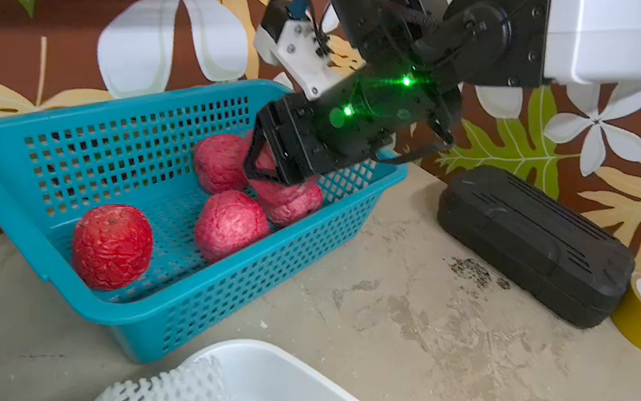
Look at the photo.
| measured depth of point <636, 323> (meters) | 0.458 |
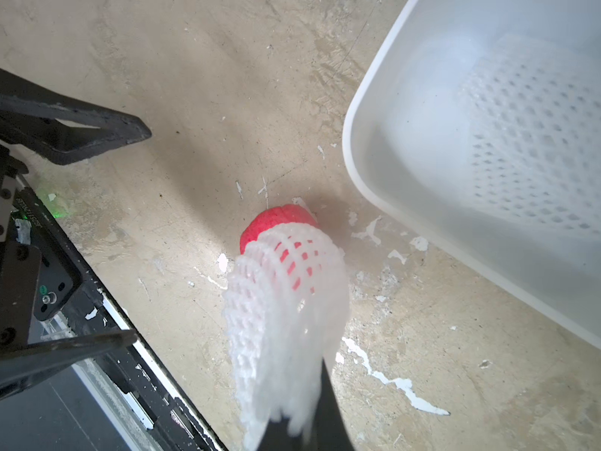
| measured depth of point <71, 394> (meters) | 0.300 |
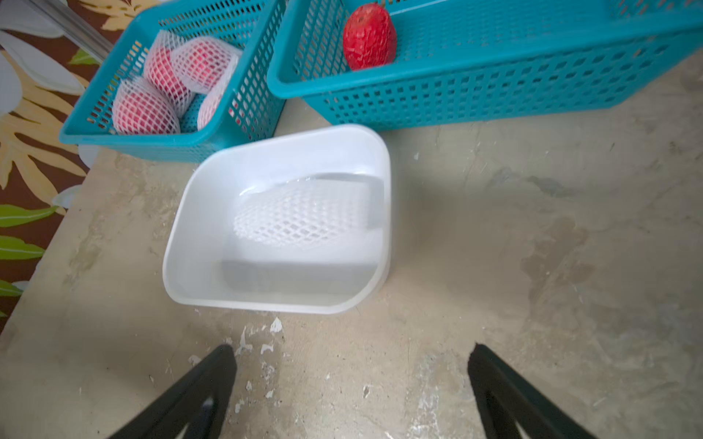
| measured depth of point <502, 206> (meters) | 0.230 |
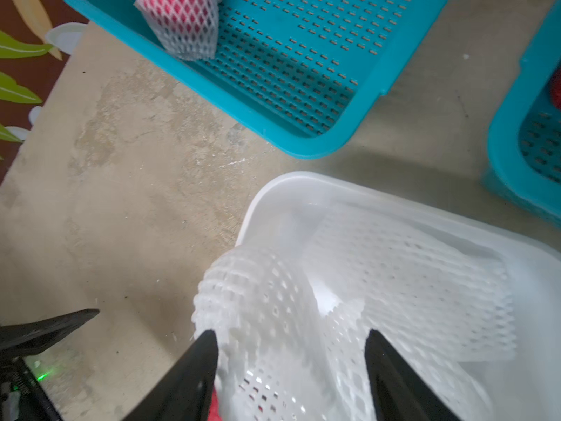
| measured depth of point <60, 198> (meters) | 0.373 |
